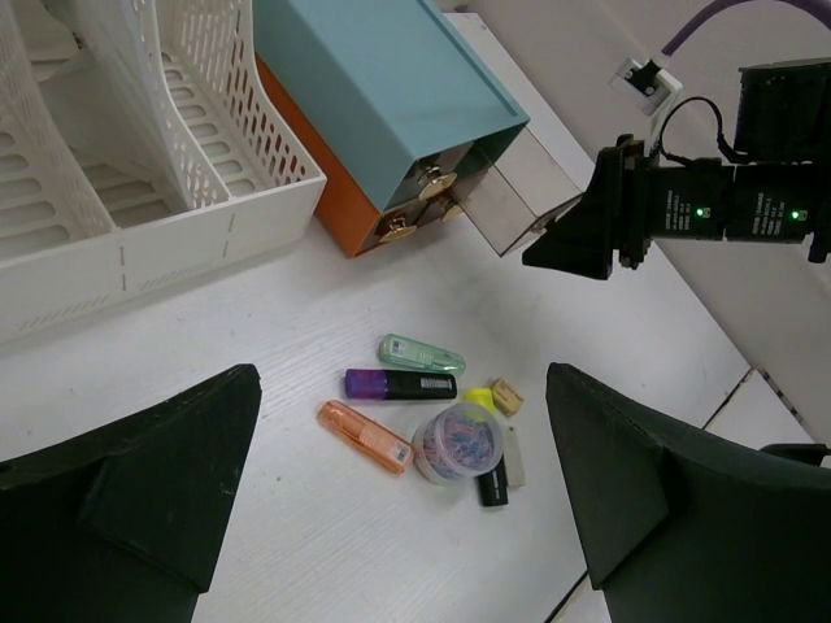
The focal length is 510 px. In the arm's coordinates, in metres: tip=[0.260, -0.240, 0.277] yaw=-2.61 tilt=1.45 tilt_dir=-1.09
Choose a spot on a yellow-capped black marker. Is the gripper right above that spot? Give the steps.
Yellow-capped black marker: pixel (490, 483)
Going straight down, the gripper lands at: (252, 522)
Offset right in the picture: about 0.193 m
Offset up in the picture: about 0.044 m
Picture right, in the arm's axes = (cos(yaw), sin(yaw)) = (cos(-2.61), sin(-2.61)) = (-0.862, -0.507)
Picture up, in the arm's axes = (-sin(yaw), cos(yaw)) = (0.507, -0.862)
Move = offset right * picture right + offset up * picture up = 0.193 * (-0.862, -0.507) + 0.044 * (0.507, -0.862) = (-0.144, -0.136) m
Target = tip + move = (0.260, -0.240) + (-0.144, -0.136) = (0.116, -0.376) m
Distance to move = sqrt((-0.144)^2 + (-0.136)^2) = 0.198 m
Lined up (within 0.02 m)? 0.198 >= 0.02, so no
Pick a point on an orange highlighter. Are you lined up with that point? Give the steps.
Orange highlighter: pixel (365, 435)
Going straight down, the gripper lands at: (252, 522)
Offset right in the picture: about 0.076 m
Offset up in the picture: about 0.070 m
Picture right, in the arm's axes = (cos(yaw), sin(yaw)) = (cos(-2.61), sin(-2.61)) = (-0.862, -0.507)
Picture up, in the arm's axes = (-sin(yaw), cos(yaw)) = (0.507, -0.862)
Move = offset right * picture right + offset up * picture up = 0.076 * (-0.862, -0.507) + 0.070 * (0.507, -0.862) = (-0.030, -0.099) m
Target = tip + move = (0.260, -0.240) + (-0.030, -0.099) = (0.230, -0.339) m
Distance to move = sqrt((-0.030)^2 + (-0.099)^2) = 0.103 m
Lined up (within 0.02 m)? 0.103 >= 0.02, so no
